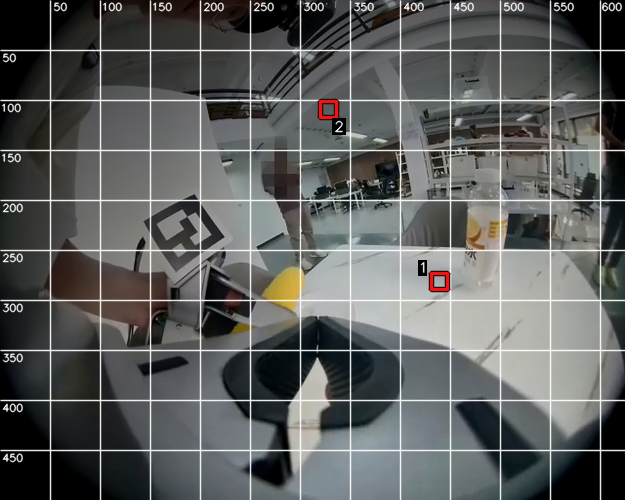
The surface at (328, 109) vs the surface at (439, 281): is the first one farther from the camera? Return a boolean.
true

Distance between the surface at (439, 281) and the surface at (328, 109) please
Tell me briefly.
approx 3638 millimetres

